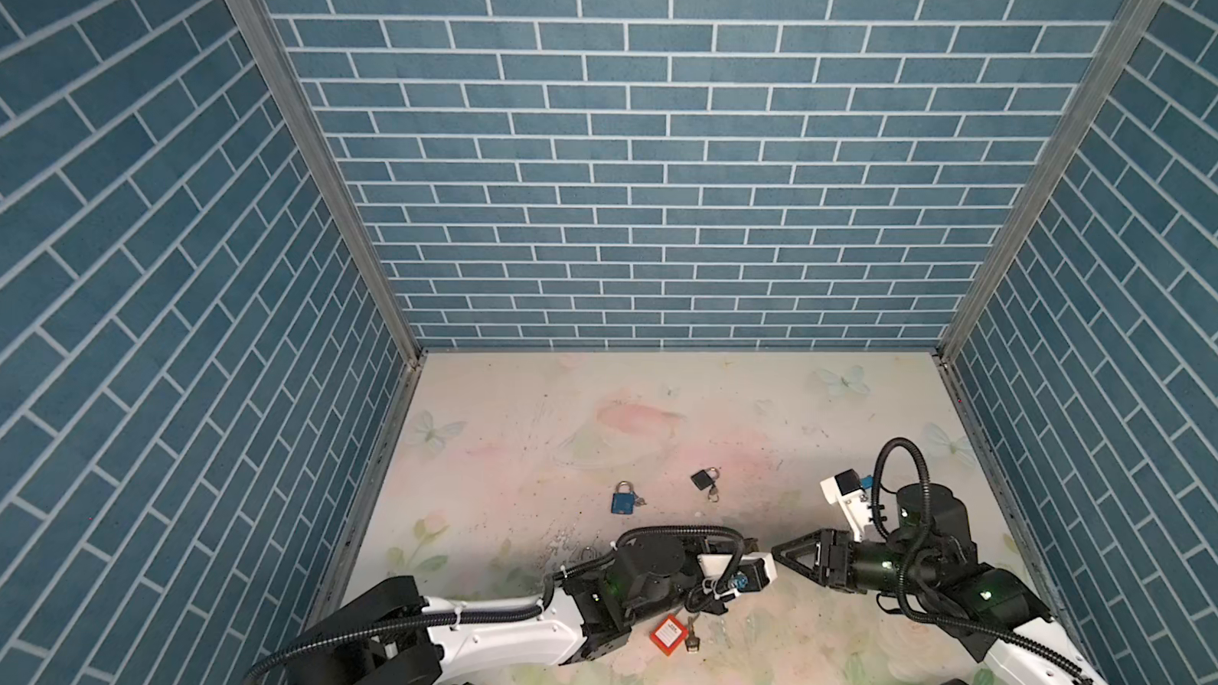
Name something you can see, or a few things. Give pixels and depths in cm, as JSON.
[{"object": "black padlock", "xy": [703, 479], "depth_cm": 101.9}, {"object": "blue padlock", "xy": [622, 500], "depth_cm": 98.6}, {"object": "red padlock", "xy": [669, 634], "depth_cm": 83.8}]
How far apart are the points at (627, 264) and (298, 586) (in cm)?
78.4
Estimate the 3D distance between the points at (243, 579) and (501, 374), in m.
0.58
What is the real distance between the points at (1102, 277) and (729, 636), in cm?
77.6
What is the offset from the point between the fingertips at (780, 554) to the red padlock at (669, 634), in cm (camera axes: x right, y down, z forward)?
-14.4, 14.7, 10.0
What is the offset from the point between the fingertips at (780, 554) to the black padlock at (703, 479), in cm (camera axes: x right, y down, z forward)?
-8.0, -6.0, 28.1
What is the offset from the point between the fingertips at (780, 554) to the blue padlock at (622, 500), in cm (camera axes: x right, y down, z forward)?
-22.3, -2.7, 24.8
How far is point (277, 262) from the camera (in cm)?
83.6
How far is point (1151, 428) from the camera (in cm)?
76.1
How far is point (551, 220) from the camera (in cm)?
102.3
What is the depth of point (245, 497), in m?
0.77
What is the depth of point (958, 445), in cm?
109.2
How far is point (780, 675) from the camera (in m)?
0.82
